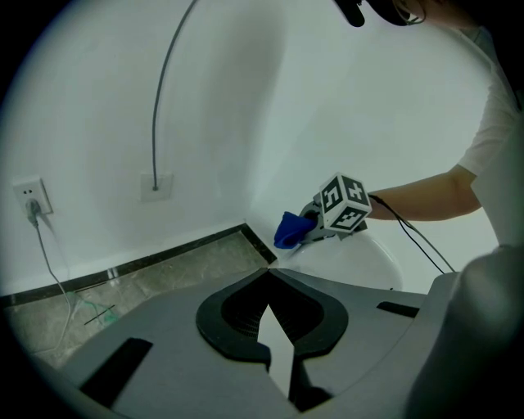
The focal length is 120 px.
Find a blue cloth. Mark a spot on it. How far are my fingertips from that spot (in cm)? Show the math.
Where the fingertips would meet: pixel (273, 265), depth ≈ 11.0 cm
Blue cloth: pixel (293, 227), depth ≈ 28.3 cm
Forward = object depth − fingertip depth = 28.3 − 11.0 = 17.3 cm
Right of the fingertips ≈ 6.0 cm
Down from the fingertips ≈ -0.8 cm
Total distance = √(forward² + right² + down²) = √(17.3² + 6.0² + (-0.8)²) = 18.3 cm
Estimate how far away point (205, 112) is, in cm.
24.3
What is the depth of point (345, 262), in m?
0.302
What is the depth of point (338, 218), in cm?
18.4
